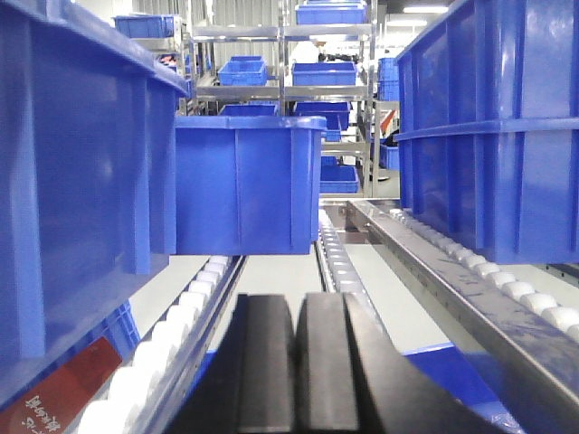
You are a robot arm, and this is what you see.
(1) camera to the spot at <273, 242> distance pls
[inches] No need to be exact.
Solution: Roughly 22 in
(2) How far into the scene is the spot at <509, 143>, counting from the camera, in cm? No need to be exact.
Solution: Roughly 51 cm
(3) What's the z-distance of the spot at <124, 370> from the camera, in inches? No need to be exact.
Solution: Roughly 10 in
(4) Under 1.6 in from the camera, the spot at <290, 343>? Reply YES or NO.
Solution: NO
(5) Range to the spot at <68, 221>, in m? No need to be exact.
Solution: Roughly 0.24 m
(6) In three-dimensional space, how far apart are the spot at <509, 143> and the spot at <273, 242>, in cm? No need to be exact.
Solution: Roughly 30 cm
